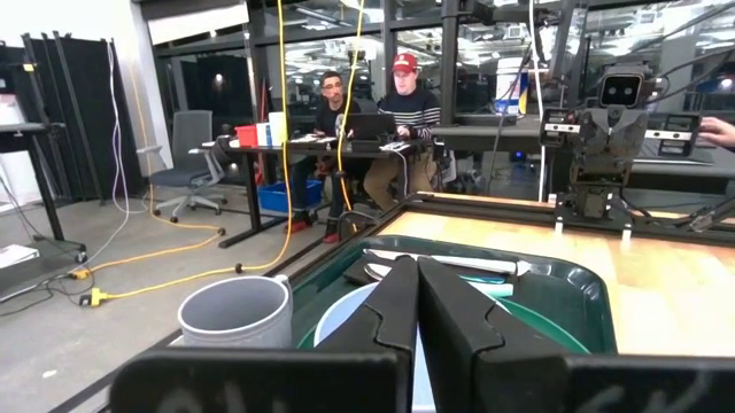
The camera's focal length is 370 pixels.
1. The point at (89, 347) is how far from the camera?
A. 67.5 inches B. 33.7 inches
A. 67.5 inches
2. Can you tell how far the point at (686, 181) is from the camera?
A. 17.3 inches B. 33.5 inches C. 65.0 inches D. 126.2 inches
B. 33.5 inches
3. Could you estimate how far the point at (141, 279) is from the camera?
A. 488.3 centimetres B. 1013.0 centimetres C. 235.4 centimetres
C. 235.4 centimetres
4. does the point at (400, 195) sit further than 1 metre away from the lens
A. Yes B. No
A. Yes
